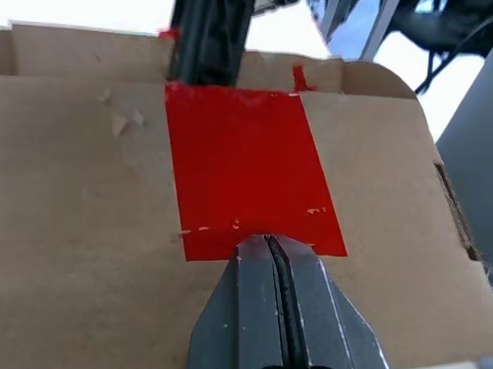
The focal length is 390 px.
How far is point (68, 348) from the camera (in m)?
0.09
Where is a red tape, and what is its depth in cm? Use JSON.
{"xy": [246, 174], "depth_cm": 11.8}
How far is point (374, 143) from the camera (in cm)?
13.7
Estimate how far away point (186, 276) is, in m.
0.10
